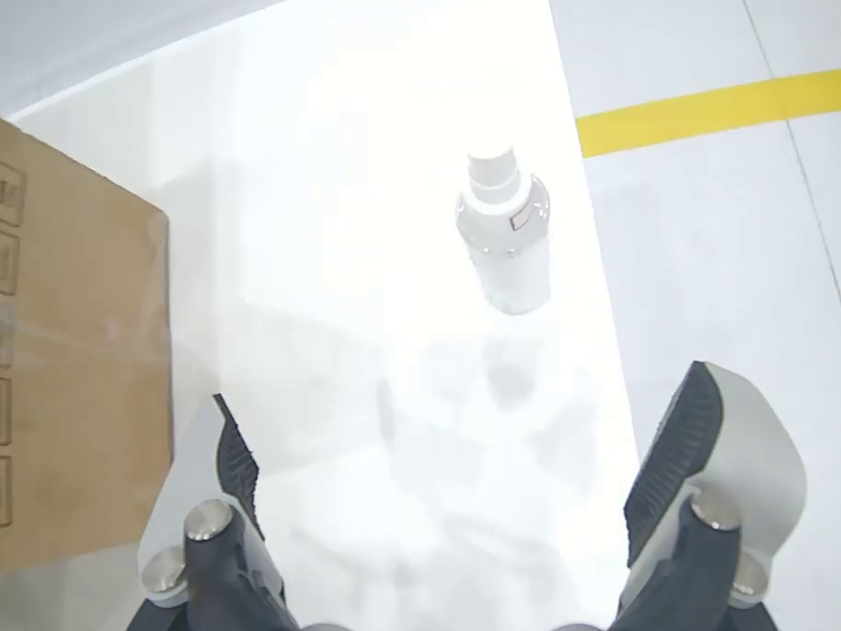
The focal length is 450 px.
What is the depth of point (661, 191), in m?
0.860
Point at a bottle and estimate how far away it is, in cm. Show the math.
Pixel: (502, 228)
Edges: (458, 230), (548, 229)
Span in the image = √((548 − 458)² + (230 − 229)²) = 90 px
Actual span ≈ 3.7 cm
Depth = focal length × actual span / span in the image = 450 × 3.7 / 90 = 18.5 cm
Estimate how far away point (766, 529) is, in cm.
7.6
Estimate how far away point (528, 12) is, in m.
0.296
